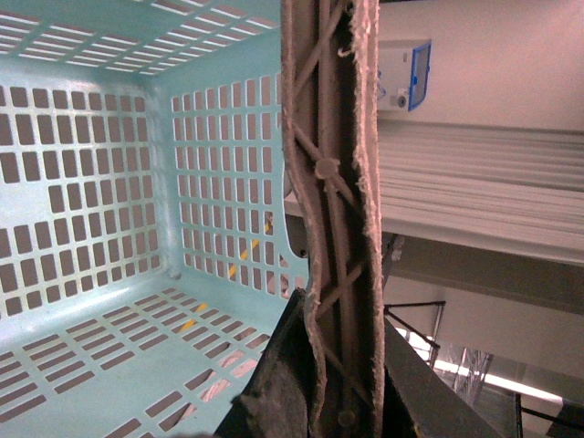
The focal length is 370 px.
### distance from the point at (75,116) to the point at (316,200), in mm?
292 millimetres

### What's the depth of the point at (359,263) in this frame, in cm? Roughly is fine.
7 centimetres

